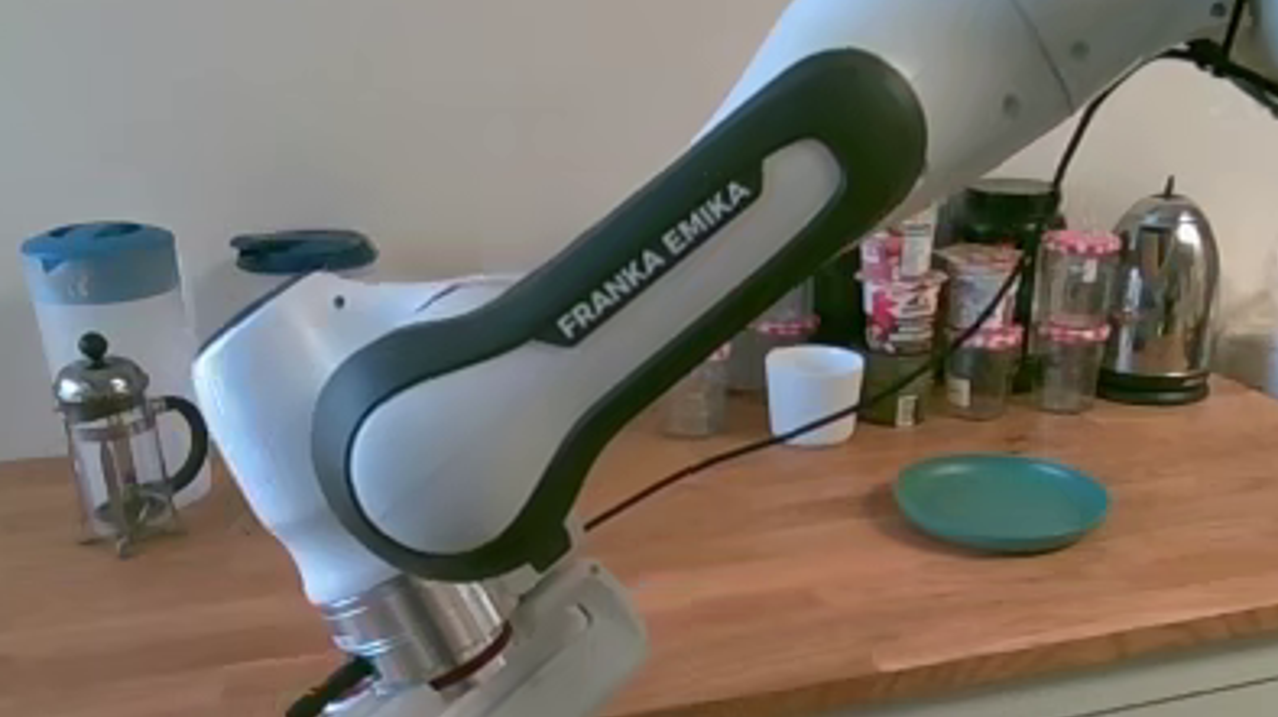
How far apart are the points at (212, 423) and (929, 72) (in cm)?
33.4
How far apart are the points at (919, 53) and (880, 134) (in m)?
0.037
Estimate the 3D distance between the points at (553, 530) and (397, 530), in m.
0.057
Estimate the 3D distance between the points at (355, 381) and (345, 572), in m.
0.133
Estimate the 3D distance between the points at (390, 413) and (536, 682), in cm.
22.2
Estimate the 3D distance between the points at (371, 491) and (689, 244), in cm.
14.4
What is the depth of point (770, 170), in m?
0.444
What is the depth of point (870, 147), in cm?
44.4
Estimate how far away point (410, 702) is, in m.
0.596
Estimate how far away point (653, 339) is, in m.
0.458
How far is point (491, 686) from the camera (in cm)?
62.9
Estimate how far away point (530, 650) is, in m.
0.646
